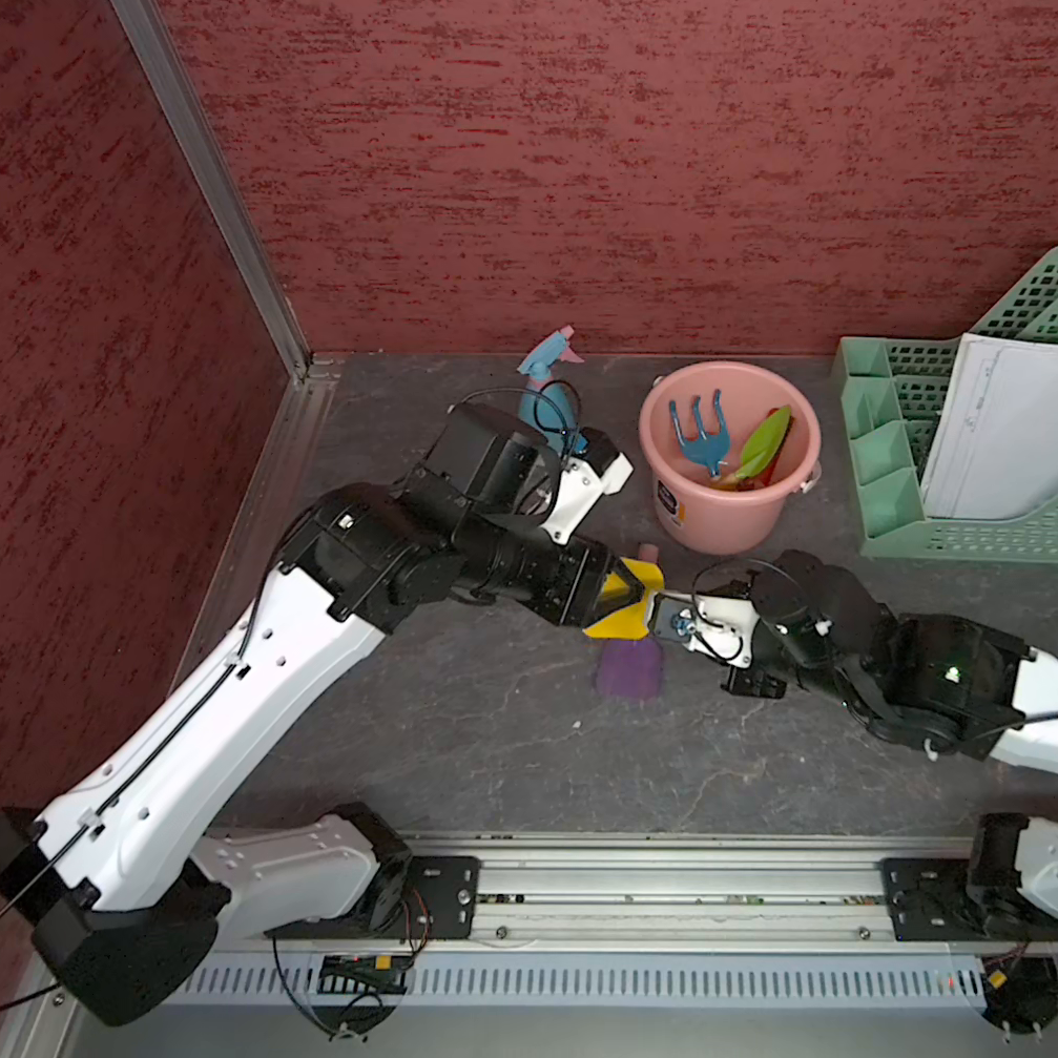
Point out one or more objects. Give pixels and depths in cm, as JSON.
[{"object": "green plastic file organizer", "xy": [895, 390], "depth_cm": 108.6}]
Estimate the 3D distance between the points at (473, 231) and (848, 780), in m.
0.849
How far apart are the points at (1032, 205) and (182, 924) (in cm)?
117.4
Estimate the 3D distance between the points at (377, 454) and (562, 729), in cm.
49.0
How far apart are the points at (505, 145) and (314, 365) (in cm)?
53.2
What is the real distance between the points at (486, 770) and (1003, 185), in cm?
98.5
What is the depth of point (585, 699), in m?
0.890
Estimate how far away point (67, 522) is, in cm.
76.2
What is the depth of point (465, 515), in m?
0.493
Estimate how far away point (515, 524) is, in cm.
54.9
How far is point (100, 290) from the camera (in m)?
0.805
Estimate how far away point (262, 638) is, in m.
0.422
